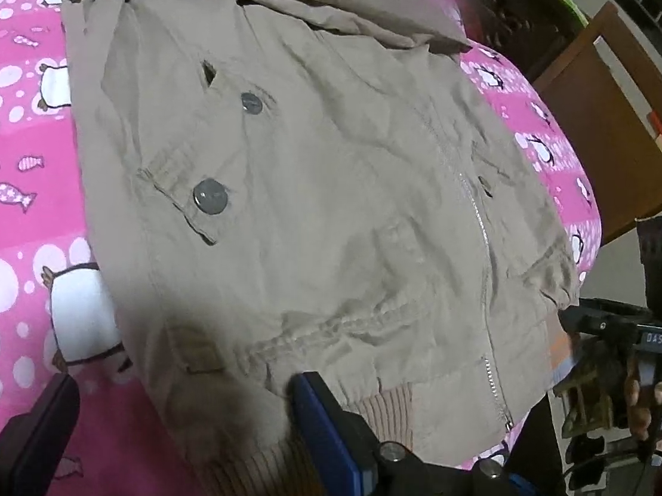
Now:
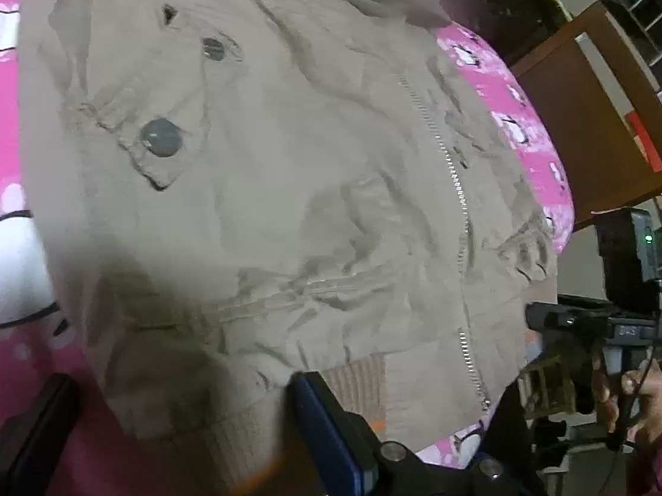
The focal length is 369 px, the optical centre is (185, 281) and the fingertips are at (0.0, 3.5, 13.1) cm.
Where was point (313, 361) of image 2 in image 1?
[351, 392]
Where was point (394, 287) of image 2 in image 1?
[419, 324]
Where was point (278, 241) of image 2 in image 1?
[315, 288]
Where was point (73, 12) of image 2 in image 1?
[121, 74]
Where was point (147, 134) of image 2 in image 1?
[198, 194]
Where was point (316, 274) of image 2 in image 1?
[349, 314]
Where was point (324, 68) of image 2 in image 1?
[353, 117]
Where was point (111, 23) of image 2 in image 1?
[156, 85]
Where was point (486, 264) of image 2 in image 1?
[510, 293]
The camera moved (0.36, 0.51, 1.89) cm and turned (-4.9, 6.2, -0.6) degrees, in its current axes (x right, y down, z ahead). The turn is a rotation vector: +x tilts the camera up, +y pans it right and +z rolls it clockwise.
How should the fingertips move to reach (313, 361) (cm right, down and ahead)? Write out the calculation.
Same point in image 1: (351, 392)
Lens distortion: too large to triangulate
Depth by eye ~ 12.3 cm
Right of the camera ~ 4.5 cm
Down from the camera ~ 2.8 cm
From the fingertips = (right, down, depth) - fingertips = (4.5, 2.8, 12.3) - (0.0, 3.5, 13.1) = (4.5, -0.7, -0.8) cm
Is that point where the fingertips would close? maybe
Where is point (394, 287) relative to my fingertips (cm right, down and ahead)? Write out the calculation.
Same point in image 1: (419, 324)
Lens distortion: too large to triangulate
Depth by eye ~ 14.0 cm
Right of the camera ~ 9.0 cm
Down from the camera ~ 0.2 cm
From the fingertips = (right, down, depth) - fingertips = (9.0, 0.2, 14.0) - (0.0, 3.5, 13.1) = (9.0, -3.3, 0.9) cm
Is that point where the fingertips would close? no
